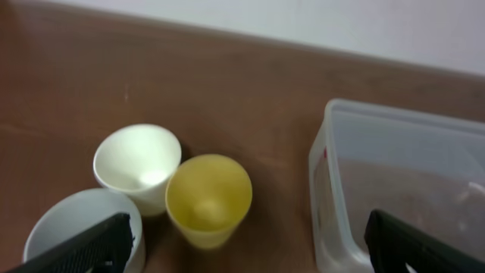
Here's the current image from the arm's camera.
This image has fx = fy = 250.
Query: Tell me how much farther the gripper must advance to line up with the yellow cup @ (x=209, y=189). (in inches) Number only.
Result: 6.1
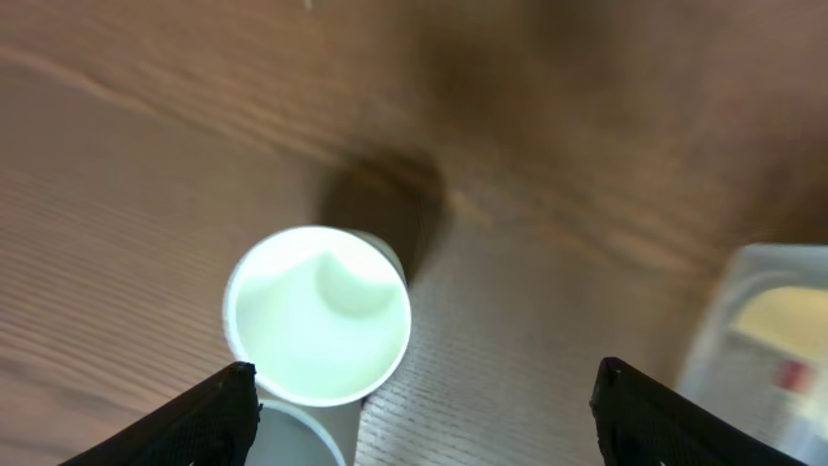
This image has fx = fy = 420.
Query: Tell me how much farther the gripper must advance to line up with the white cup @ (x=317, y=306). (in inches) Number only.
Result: 4.6
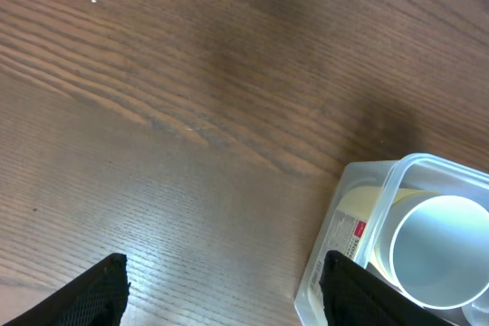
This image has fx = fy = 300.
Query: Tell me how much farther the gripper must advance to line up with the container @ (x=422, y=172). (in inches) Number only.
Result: 4.7
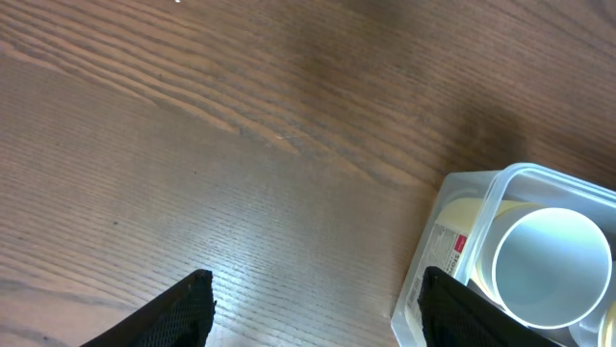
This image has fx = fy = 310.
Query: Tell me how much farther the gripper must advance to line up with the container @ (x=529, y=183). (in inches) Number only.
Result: 4.7
